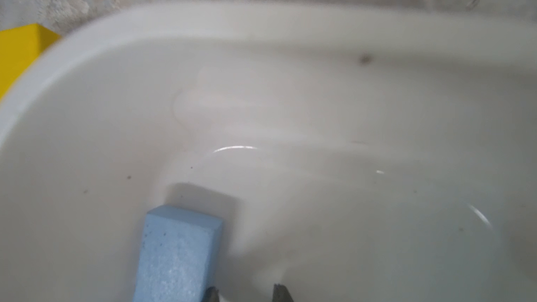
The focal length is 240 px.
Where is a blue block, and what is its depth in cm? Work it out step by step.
Pixel: (182, 234)
Edges: (136, 281), (204, 291)
Size in pixels = sqrt((204 - 136)**2 + (291 - 281)**2) = 69 px
True size ~ 2.7 cm
Depth = focal length * true size / size in pixels = 240 * 2.7 / 69 = 9.4 cm
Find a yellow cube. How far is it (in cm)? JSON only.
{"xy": [10, 49], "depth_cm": 9.3}
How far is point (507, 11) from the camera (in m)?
0.082
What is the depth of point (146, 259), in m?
0.092
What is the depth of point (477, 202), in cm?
8.3
